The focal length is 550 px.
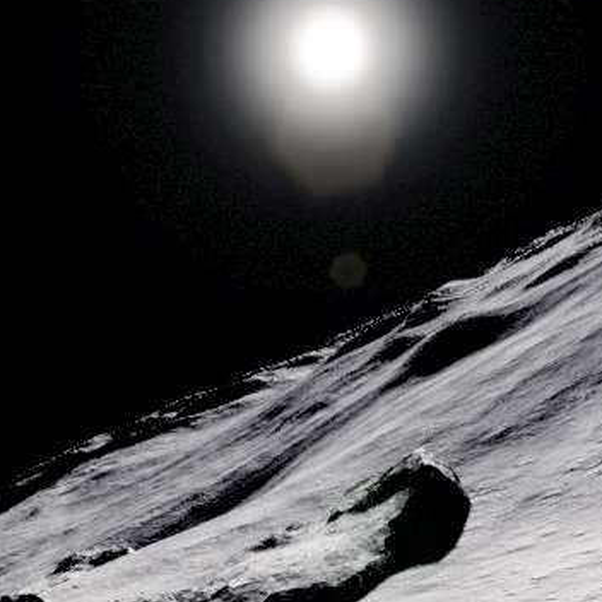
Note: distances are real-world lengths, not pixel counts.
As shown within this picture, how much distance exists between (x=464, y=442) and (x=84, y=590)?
161 feet

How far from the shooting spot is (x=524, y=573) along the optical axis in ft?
85.0

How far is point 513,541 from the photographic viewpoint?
32.0 metres

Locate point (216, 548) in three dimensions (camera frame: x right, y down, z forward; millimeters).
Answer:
(-9805, 29930, 65122)

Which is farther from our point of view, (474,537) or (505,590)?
(474,537)

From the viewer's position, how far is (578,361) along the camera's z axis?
7003 centimetres

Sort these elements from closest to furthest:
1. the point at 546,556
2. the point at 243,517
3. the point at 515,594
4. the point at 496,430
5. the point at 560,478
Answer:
1. the point at 515,594
2. the point at 546,556
3. the point at 560,478
4. the point at 496,430
5. the point at 243,517

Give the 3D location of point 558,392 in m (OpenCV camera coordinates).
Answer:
(31.44, 11.41, 63.07)

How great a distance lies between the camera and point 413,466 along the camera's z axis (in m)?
48.9

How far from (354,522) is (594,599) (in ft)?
93.8

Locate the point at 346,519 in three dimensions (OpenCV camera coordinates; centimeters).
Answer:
(442, 2062, 4977)

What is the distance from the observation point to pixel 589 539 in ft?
87.4

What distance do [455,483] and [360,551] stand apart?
39.6 ft

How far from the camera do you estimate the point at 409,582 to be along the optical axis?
107 feet

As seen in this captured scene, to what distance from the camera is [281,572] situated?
39.2 metres

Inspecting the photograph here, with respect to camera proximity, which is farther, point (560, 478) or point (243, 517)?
point (243, 517)

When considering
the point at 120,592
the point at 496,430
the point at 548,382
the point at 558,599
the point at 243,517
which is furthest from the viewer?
the point at 243,517

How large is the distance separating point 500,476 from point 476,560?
19.6 m

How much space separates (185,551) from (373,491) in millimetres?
30848

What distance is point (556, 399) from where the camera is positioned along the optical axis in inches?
2407

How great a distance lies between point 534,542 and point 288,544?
27.7 meters

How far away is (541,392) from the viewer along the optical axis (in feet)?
220

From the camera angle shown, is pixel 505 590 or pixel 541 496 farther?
pixel 541 496
